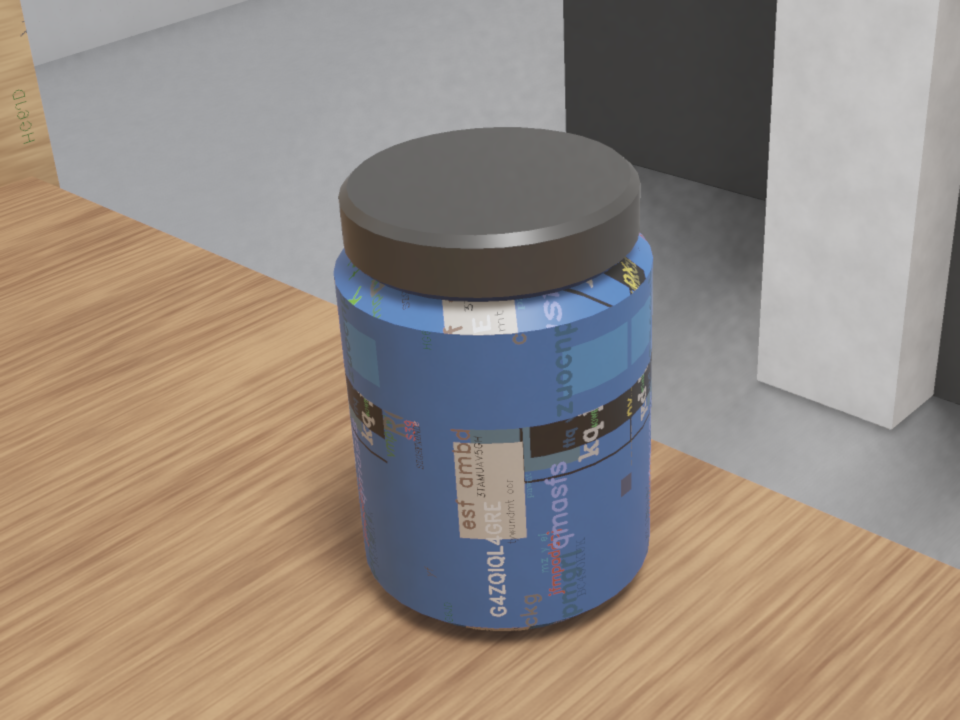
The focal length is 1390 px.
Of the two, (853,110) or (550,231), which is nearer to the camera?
(550,231)

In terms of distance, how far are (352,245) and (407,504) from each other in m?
0.06

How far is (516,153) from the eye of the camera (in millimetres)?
315

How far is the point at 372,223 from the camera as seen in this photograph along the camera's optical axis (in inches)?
11.30

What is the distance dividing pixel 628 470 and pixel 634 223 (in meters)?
0.06

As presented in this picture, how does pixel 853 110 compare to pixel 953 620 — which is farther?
pixel 853 110

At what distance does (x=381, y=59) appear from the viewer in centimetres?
318.3

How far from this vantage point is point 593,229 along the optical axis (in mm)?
283

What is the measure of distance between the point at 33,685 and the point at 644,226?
2037 mm

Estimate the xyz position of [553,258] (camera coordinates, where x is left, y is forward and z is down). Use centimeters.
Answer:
(-1.5, 28.0, -2.1)

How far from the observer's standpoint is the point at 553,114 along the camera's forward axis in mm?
2800

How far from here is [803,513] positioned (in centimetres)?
36.3

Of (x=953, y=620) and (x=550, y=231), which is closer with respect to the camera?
(x=550, y=231)

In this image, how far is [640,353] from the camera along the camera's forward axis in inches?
12.09

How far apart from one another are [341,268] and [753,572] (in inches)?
5.00

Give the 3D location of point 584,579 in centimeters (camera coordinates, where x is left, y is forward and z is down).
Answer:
(-2.4, 32.0, 5.1)

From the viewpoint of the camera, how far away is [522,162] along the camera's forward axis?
0.31 metres
